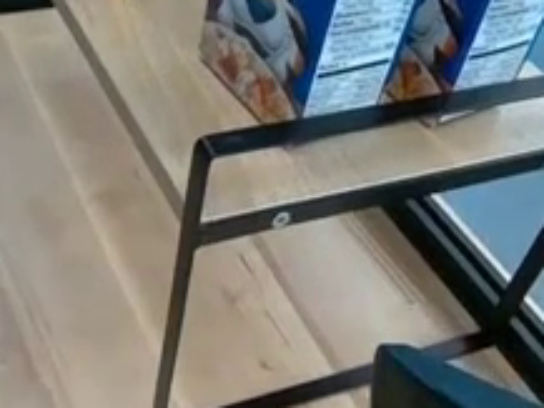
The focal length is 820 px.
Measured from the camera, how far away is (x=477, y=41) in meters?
0.334

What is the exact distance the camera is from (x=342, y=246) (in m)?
0.516

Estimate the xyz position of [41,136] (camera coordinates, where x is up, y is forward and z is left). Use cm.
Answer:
(4.6, 53.6, 15.6)

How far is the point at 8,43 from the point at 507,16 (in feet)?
1.324

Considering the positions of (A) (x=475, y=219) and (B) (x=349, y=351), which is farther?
(A) (x=475, y=219)

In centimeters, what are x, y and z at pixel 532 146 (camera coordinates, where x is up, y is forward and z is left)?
(2.3, 36.3, -10.4)

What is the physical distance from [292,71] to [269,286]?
191 millimetres

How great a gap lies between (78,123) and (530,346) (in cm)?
31.2

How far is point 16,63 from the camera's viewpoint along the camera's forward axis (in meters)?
0.591

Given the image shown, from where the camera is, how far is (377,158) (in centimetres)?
33.7

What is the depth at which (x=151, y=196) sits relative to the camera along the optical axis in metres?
0.514

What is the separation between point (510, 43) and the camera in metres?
0.345

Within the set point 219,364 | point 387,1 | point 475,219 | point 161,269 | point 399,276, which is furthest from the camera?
point 475,219

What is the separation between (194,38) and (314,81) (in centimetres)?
9.3

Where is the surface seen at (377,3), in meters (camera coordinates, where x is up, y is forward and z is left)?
(0.070, 0.299, -0.035)

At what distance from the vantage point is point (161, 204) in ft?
1.681

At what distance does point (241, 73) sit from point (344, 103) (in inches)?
1.72

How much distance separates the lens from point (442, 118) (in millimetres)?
360

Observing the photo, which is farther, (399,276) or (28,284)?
(399,276)

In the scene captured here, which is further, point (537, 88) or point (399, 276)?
point (399, 276)

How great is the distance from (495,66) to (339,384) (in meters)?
0.180

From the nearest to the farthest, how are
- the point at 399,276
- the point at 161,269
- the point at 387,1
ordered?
1. the point at 387,1
2. the point at 161,269
3. the point at 399,276

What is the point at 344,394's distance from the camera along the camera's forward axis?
0.434m
